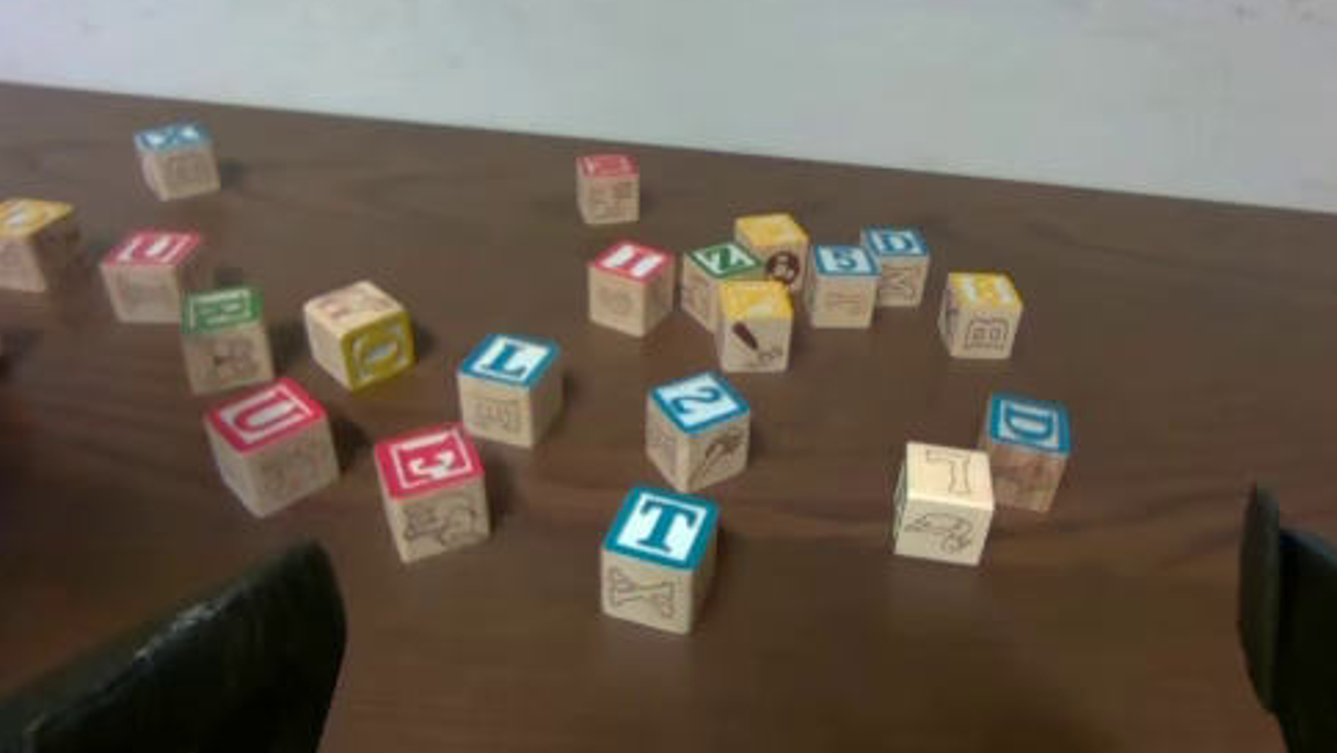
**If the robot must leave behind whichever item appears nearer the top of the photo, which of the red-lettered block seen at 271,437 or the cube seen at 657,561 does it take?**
the cube

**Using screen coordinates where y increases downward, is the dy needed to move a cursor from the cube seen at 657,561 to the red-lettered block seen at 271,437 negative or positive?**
negative

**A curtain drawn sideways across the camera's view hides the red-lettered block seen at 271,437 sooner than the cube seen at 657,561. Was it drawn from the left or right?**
left

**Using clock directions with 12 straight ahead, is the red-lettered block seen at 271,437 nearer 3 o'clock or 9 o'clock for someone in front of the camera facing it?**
3 o'clock

